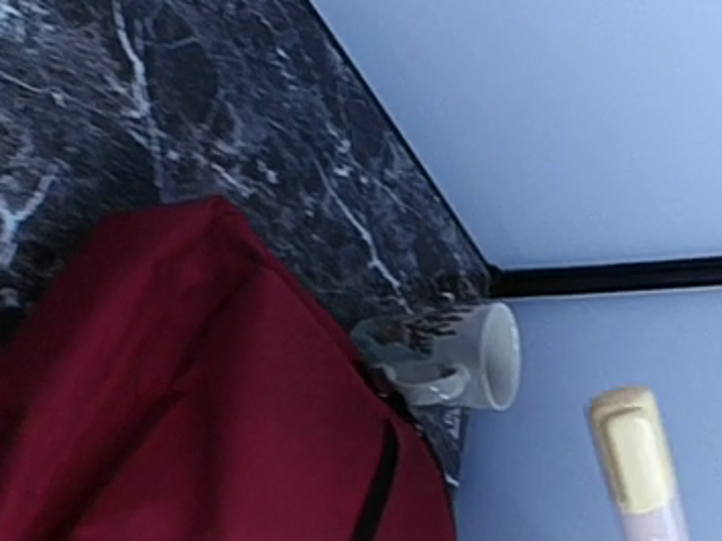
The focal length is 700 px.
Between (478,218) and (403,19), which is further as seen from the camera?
(478,218)

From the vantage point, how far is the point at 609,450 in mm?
224

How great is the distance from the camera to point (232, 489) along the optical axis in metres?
0.337

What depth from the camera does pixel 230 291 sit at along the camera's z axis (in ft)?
1.301

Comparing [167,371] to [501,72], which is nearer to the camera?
[167,371]

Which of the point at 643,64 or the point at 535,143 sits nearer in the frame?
the point at 643,64

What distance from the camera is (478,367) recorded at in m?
0.550

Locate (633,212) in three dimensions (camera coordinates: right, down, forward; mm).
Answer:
(340, -72, 825)

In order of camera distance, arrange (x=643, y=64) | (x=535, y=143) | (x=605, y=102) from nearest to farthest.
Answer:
1. (x=643, y=64)
2. (x=605, y=102)
3. (x=535, y=143)

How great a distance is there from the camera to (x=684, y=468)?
2.504 ft

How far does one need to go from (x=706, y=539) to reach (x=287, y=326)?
0.609 m

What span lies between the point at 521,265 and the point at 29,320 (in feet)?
2.527

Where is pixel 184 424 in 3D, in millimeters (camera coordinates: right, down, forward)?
(-94, 80, 355)

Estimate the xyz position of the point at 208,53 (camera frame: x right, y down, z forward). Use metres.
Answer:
(-0.116, -0.161, 0.498)

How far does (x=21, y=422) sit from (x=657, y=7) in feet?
1.925

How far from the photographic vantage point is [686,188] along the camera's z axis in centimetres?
76.2

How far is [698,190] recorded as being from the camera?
2.497 feet

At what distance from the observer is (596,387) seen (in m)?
0.881

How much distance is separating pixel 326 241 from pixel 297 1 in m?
0.220

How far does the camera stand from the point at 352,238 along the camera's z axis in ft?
2.163

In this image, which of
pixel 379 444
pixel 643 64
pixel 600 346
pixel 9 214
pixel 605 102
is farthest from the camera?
pixel 600 346

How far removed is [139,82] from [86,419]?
0.230 meters

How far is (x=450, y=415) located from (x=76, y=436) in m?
0.580
